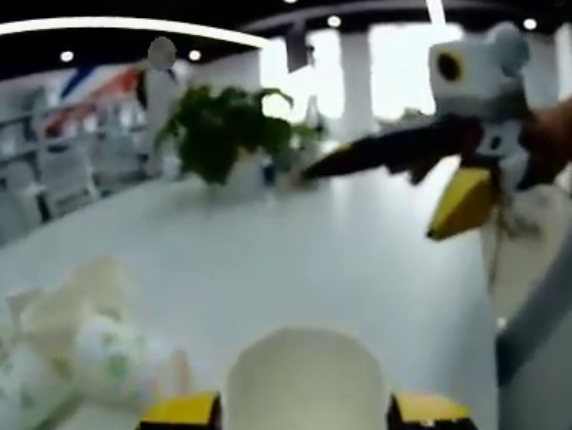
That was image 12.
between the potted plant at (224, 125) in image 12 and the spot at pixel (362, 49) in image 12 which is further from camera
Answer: spot at pixel (362, 49) in image 12
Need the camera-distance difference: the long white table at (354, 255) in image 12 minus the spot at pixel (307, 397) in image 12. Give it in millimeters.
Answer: 350
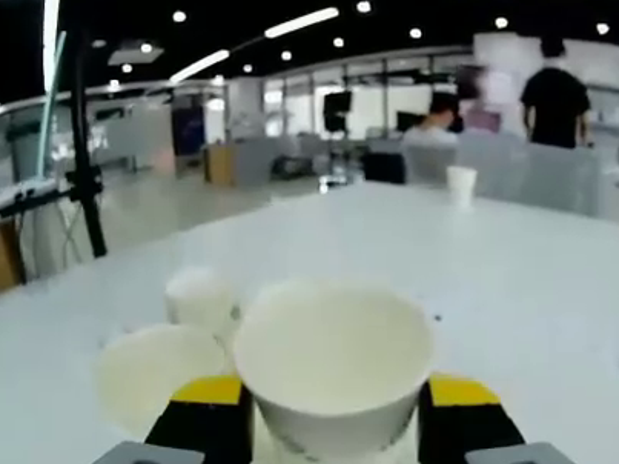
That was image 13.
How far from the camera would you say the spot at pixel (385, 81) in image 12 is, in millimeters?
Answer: 4714
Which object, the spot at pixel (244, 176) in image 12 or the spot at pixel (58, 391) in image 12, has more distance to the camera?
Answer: spot at pixel (244, 176) in image 12
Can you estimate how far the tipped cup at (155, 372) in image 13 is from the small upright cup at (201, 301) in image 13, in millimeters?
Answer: 74
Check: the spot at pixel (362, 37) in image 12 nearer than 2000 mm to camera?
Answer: No
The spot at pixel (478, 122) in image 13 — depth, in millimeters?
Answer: 2411
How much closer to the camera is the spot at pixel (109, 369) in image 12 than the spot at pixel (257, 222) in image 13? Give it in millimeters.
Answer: 466
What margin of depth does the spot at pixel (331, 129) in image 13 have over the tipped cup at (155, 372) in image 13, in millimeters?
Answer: 4420
